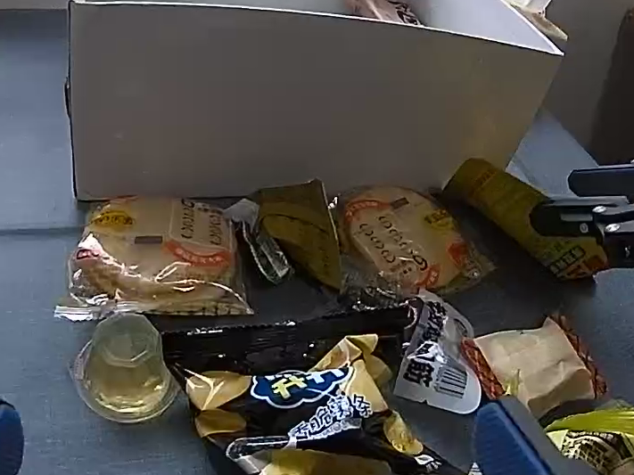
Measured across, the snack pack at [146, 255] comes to seventy-eight millimetres.
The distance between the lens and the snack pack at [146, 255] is two hundred forty-seven millimetres.
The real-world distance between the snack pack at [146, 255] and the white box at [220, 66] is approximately ninety-seven millimetres.
